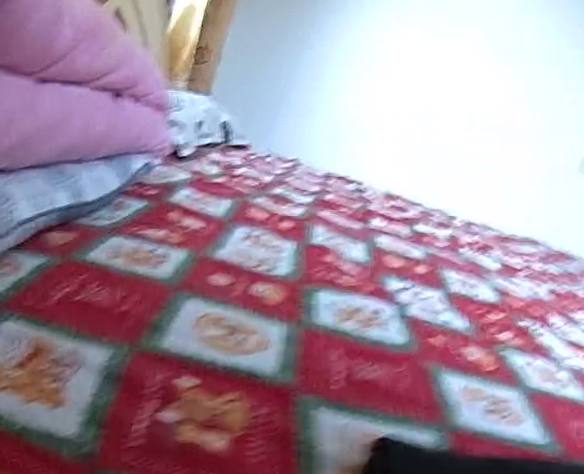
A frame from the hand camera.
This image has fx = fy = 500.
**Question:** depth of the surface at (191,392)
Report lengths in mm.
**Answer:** about 253 mm

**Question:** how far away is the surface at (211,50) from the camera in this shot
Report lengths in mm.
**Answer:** about 1806 mm

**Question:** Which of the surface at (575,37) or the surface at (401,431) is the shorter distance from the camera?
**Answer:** the surface at (401,431)

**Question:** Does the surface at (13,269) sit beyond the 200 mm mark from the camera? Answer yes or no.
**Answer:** yes

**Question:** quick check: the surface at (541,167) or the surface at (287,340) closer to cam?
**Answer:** the surface at (287,340)

